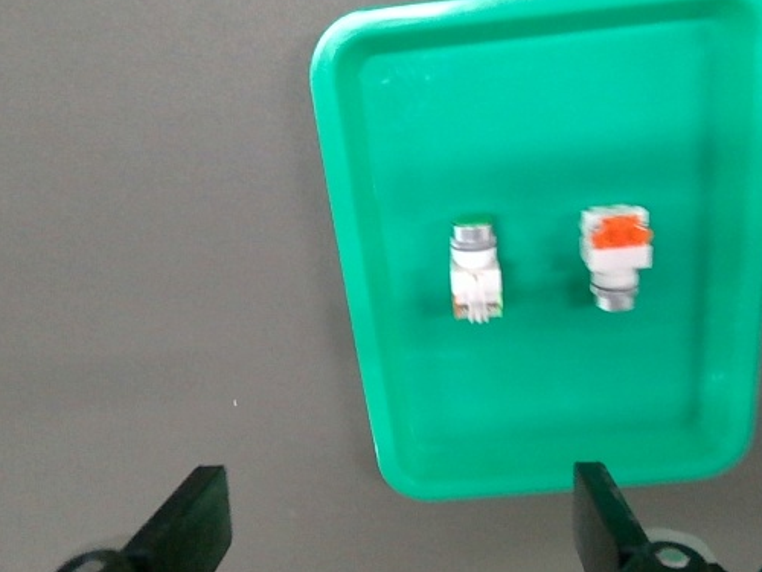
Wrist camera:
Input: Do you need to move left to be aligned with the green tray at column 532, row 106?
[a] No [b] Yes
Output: [a]
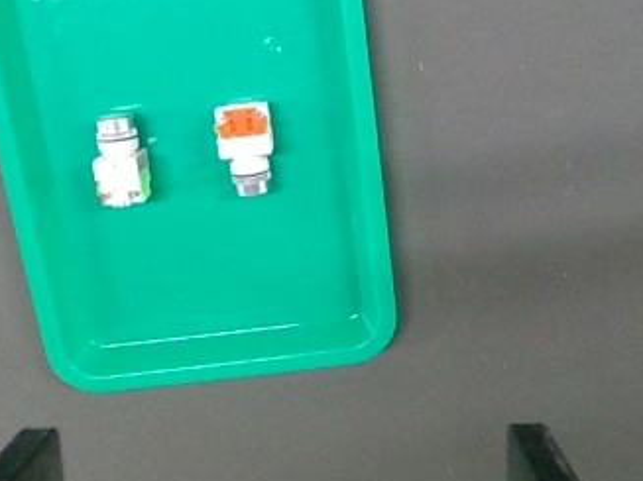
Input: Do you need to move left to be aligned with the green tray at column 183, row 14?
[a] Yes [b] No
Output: [a]
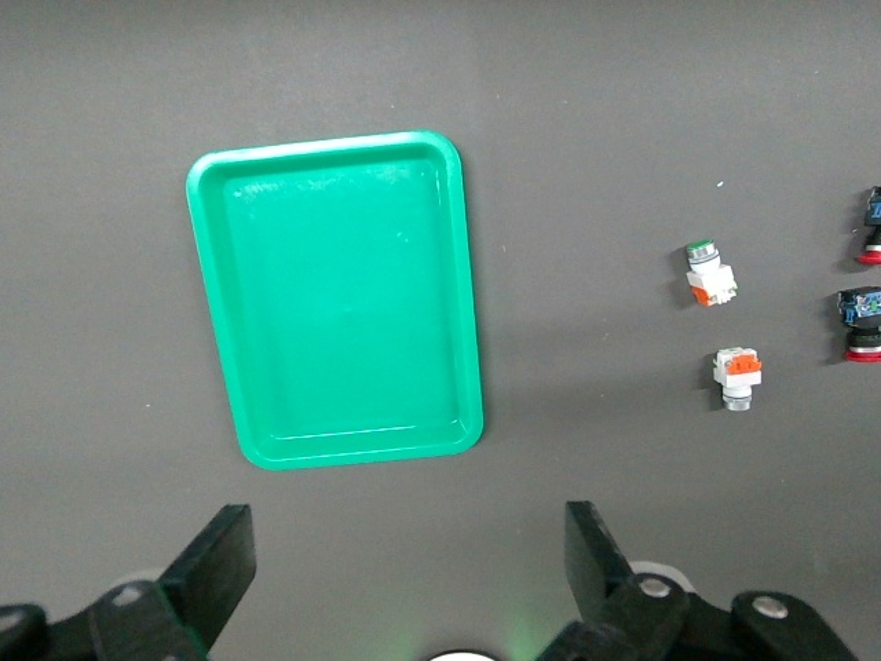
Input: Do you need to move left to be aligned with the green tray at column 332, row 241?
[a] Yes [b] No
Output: [a]
